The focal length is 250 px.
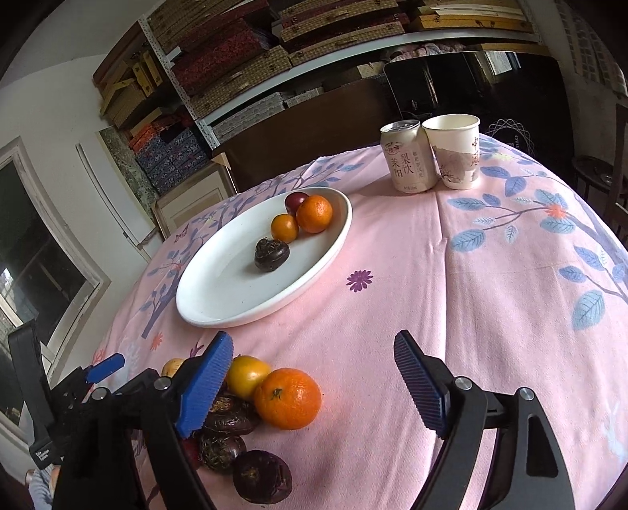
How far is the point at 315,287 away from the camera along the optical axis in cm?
24.7

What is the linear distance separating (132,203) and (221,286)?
1434 millimetres

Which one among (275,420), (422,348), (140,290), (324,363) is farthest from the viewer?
(140,290)

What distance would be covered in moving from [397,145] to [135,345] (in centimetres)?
49.7

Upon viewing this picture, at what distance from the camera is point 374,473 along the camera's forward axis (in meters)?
0.097

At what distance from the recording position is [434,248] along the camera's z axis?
0.702 ft

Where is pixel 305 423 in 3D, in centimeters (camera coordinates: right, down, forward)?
(-0.5, 10.7, 13.0)

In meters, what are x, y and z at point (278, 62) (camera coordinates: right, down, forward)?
(-0.158, -0.865, 0.841)

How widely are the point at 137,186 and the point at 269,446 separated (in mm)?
1716

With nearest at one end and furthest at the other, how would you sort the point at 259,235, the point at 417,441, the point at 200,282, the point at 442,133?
the point at 417,441, the point at 442,133, the point at 200,282, the point at 259,235

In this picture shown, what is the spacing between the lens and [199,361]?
85 millimetres

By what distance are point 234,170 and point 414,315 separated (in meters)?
1.222

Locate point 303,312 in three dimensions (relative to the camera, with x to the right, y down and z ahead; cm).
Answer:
(-1.0, 5.4, 22.9)

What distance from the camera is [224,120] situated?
3.535ft

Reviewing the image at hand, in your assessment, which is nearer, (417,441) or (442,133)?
(417,441)

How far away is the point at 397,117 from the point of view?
2.979 feet

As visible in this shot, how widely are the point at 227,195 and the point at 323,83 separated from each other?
30.00 inches

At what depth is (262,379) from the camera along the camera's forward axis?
0.159m

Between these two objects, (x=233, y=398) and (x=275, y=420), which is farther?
(x=233, y=398)

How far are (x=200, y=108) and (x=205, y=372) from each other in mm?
1327

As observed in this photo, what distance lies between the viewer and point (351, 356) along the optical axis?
17.2 centimetres

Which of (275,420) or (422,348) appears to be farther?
(422,348)

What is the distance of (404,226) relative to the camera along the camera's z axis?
10.17 inches
